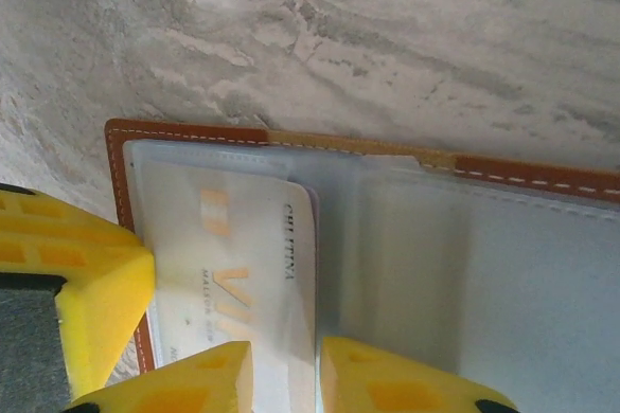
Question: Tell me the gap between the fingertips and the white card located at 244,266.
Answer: 24mm

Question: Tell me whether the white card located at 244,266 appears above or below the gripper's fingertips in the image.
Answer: above

